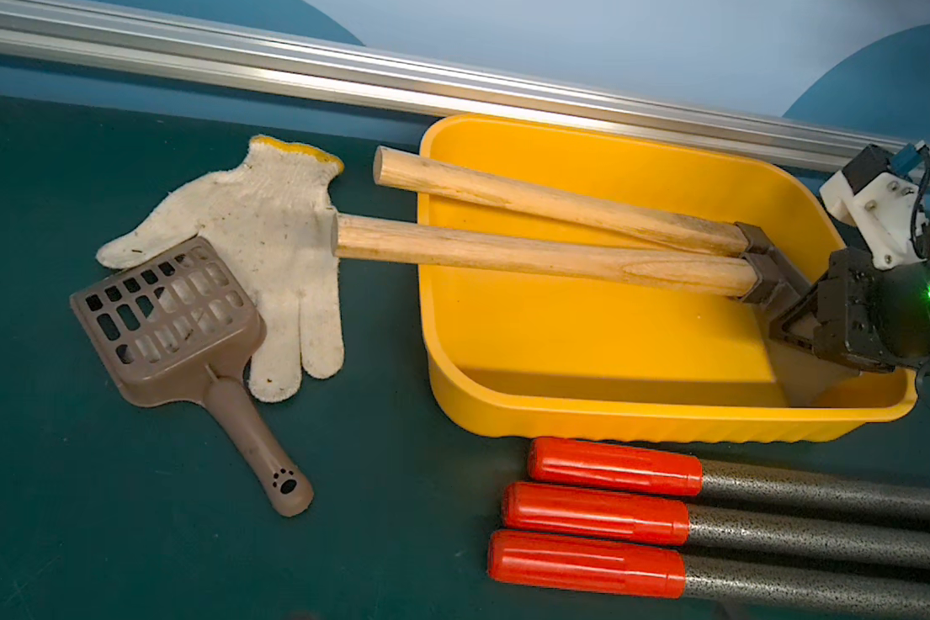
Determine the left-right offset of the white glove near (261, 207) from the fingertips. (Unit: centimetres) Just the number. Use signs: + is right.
-18.2
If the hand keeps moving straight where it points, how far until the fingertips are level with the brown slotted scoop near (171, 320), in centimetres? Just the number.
22.6
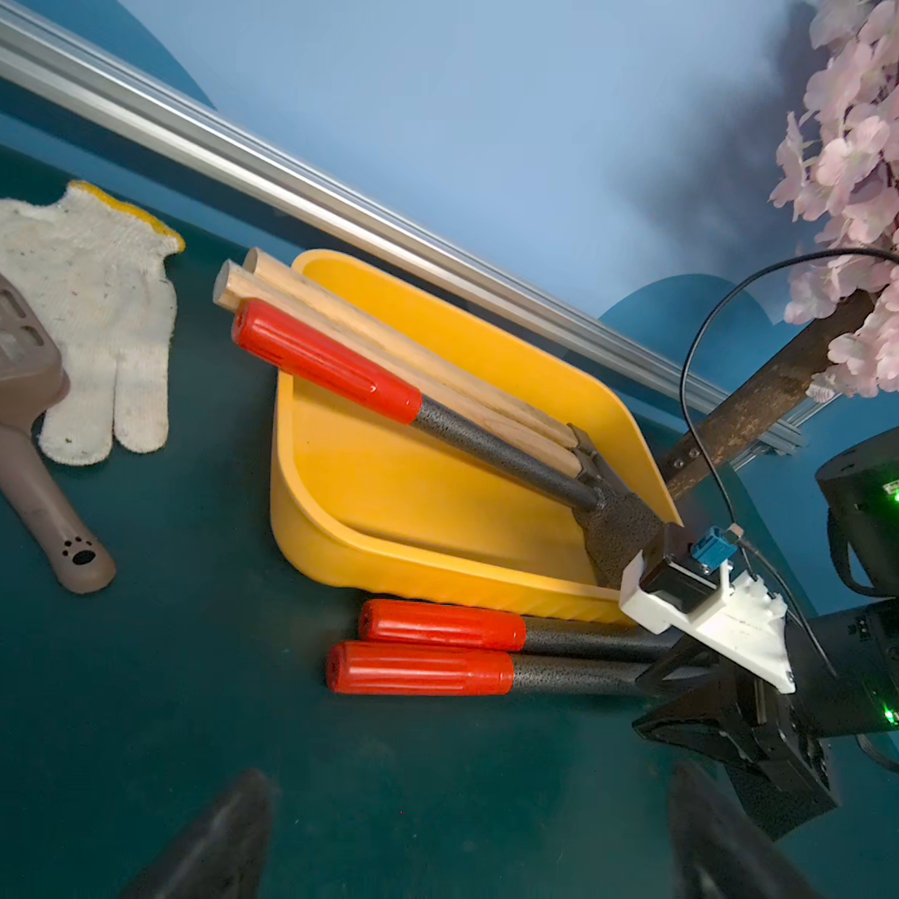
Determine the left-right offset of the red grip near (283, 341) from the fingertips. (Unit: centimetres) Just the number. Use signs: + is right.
-9.3
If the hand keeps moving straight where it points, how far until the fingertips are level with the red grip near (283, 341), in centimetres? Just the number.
19.7
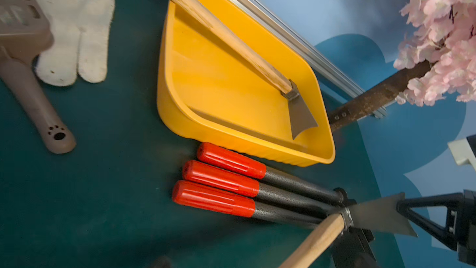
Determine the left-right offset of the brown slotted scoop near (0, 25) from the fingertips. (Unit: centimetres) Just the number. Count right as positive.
-22.2
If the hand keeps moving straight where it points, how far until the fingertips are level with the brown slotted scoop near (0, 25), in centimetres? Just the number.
14.4
